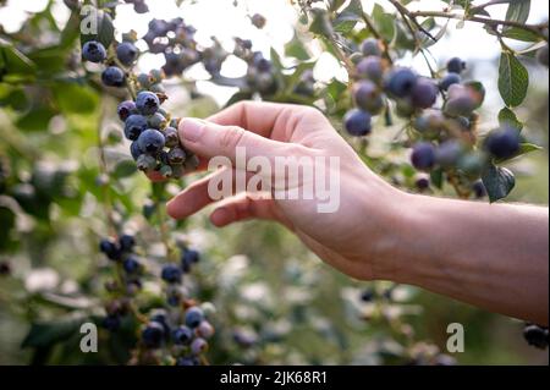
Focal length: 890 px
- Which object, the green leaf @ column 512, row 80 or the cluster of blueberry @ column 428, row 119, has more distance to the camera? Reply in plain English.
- Of the green leaf @ column 512, row 80 and the cluster of blueberry @ column 428, row 119, the more distant from the viewpoint is the green leaf.
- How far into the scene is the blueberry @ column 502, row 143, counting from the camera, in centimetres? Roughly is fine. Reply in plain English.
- The distance between the lens and the blueberry @ column 502, row 143 is 41 cm.
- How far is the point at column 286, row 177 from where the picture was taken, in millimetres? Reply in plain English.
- The point at column 286, row 177 has a depth from the camera of 472 mm.
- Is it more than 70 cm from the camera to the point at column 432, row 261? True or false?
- false
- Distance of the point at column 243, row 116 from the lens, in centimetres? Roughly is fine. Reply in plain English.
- The point at column 243, row 116 sits 58 cm from the camera.
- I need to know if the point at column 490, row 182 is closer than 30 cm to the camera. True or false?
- false
